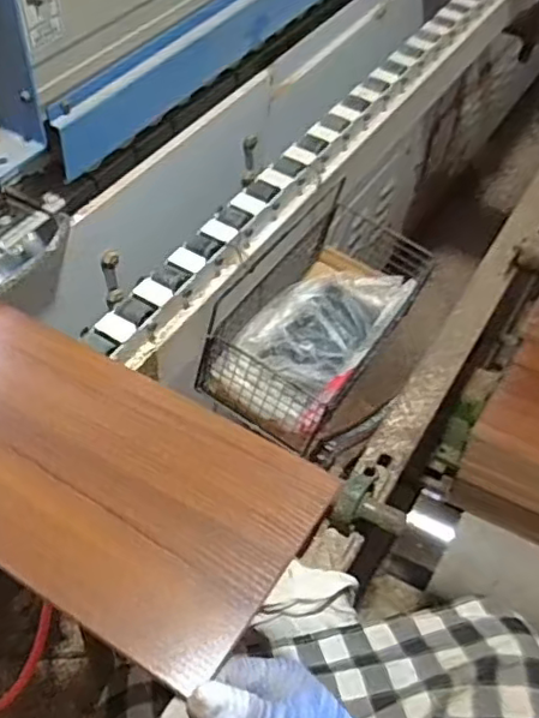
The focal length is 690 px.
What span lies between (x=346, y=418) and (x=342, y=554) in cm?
94.4

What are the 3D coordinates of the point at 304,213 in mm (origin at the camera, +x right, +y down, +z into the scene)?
(31, -145, 733)

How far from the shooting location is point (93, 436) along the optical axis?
1.476ft

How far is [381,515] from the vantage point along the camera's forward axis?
75.6 cm

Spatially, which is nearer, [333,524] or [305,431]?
[305,431]

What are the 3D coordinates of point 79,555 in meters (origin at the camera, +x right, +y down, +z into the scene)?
(-0.114, 0.118, 0.391)

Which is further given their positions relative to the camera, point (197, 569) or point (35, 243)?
point (35, 243)

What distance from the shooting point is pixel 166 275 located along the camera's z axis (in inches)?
23.13

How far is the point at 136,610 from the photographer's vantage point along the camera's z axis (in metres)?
0.37

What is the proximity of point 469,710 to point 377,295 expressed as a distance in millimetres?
449

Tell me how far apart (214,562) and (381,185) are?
125.9 centimetres

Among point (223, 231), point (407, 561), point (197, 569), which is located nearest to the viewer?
point (197, 569)

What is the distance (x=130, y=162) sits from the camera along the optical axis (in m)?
0.71

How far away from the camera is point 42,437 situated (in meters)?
0.45

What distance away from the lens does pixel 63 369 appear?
1.604 feet

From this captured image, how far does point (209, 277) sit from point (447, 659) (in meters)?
0.40

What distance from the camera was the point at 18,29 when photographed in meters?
0.53

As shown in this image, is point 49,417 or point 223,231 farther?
point 223,231

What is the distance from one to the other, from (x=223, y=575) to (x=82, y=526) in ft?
0.31

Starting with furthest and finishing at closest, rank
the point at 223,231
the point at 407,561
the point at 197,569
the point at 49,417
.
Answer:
the point at 407,561, the point at 223,231, the point at 49,417, the point at 197,569

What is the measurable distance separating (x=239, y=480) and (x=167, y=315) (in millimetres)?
199

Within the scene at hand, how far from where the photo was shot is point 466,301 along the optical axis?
3.709 ft

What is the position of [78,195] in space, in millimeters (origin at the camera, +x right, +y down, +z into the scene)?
(-185, -153, 659)
